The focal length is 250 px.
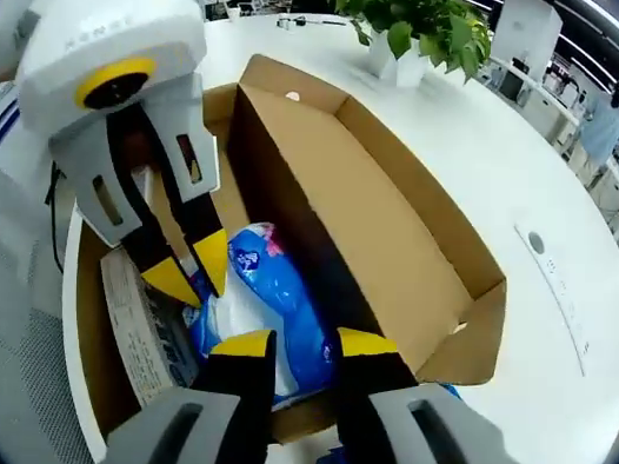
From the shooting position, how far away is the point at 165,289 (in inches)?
4.74

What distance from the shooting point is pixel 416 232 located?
0.674ft

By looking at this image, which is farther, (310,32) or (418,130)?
(310,32)

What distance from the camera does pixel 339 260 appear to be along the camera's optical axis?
125mm

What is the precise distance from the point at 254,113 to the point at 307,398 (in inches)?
8.49

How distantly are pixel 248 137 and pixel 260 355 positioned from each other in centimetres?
19.5

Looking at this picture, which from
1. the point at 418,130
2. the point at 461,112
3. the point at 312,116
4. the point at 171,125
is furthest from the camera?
the point at 461,112

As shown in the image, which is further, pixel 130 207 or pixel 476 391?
pixel 476 391

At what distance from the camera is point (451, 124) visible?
0.395 metres

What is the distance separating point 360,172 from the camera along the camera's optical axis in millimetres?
220

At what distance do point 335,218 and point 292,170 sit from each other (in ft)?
0.138

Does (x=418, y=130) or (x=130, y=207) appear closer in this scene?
(x=130, y=207)

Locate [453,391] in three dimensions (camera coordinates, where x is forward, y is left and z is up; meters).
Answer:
(0.125, -0.101, -0.112)

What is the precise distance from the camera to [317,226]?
138 millimetres

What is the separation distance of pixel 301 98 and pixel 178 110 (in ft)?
0.717

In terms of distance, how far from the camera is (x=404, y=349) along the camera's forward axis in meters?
0.102

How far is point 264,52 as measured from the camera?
537mm

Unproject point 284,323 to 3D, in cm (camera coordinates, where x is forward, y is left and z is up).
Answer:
(13.9, 1.5, -5.4)

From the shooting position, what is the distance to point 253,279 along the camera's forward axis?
147 millimetres

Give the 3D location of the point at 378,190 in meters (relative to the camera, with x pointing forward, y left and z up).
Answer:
(0.217, -0.062, 0.037)

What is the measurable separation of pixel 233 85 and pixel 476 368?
300mm

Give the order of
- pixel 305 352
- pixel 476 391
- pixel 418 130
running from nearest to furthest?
pixel 305 352 → pixel 476 391 → pixel 418 130

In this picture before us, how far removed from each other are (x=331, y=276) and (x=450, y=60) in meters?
0.529
